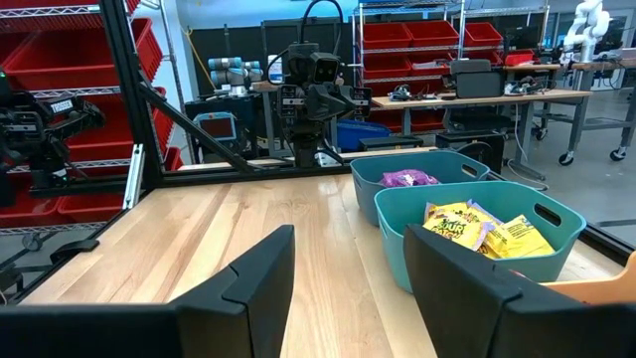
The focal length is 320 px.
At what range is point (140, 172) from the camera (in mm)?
688

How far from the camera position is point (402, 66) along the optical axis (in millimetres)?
3475

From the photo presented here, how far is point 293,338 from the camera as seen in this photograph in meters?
0.307

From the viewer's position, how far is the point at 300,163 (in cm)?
76.4

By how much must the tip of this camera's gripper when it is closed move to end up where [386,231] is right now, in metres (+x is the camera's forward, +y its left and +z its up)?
(0.238, -0.062, -0.036)

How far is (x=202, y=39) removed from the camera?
3.517 m

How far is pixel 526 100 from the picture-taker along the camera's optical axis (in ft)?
9.448

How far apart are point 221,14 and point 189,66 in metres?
0.878

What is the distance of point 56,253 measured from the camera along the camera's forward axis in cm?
49.0

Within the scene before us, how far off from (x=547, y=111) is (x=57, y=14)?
477.6 cm

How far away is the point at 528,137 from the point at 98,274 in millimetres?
3814

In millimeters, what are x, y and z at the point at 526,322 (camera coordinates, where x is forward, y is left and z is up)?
(53, -34, -24)

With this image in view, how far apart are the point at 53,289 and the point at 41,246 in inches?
100.38

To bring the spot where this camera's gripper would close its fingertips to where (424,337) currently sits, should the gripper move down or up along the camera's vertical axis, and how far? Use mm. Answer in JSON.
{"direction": "down", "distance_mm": 128}

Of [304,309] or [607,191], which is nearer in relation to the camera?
[304,309]

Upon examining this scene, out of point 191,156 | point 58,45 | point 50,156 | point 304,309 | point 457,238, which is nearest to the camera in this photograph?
point 304,309

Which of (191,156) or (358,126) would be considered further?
(358,126)

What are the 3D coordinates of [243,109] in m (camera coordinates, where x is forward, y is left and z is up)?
(2.692, 0.623, 0.594)

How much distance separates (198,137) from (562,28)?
15.728ft

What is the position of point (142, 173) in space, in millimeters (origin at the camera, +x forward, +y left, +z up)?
(736, 404, 17)

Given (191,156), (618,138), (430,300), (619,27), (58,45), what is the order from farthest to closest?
(618,138) > (619,27) > (191,156) > (58,45) > (430,300)

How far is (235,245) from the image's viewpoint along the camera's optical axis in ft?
1.572

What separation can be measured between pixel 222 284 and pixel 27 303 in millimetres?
470

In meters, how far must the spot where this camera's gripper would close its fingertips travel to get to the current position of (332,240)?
0.375

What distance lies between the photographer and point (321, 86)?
0.552 metres

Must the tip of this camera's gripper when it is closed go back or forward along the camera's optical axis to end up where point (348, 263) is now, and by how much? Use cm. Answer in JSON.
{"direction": "forward", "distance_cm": 31.1}

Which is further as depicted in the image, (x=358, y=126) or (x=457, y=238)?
(x=358, y=126)
